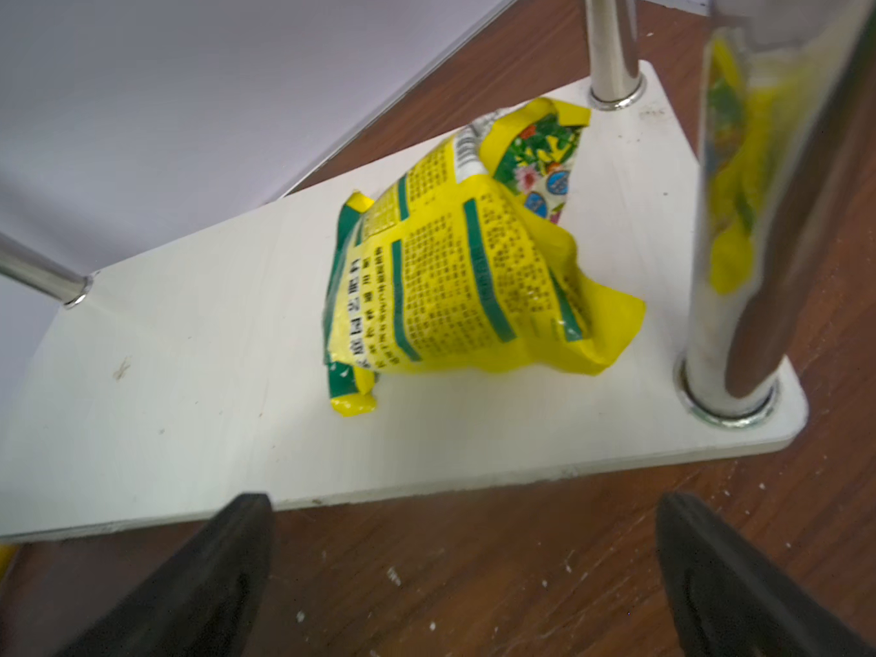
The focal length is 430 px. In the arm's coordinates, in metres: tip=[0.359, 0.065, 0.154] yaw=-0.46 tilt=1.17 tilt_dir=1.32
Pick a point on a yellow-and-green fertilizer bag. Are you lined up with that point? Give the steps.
Yellow-and-green fertilizer bag: at (457, 283)
Going straight down, the gripper lands at: (585, 579)
Error right in the image ~ -0.005 m
Error up in the image ~ 0.070 m
Image right, in the arm's axes = (cos(yaw), sin(yaw)) = (cos(-0.46), sin(-0.46)) = (0.896, -0.444)
Image up, in the arm's axes = (-sin(yaw), cos(yaw)) = (0.444, 0.896)
Move = error right * image right + error up * image up = -0.005 * (0.896, -0.444) + 0.070 * (0.444, 0.896) = (0.027, 0.065) m
Goal = tip + move = (0.359, 0.065) + (0.027, 0.065) = (0.386, 0.130) m
Distance to move = sqrt(0.027**2 + 0.065**2) = 0.070 m
Lined up (within 0.02 m)? 0.070 >= 0.02, so no
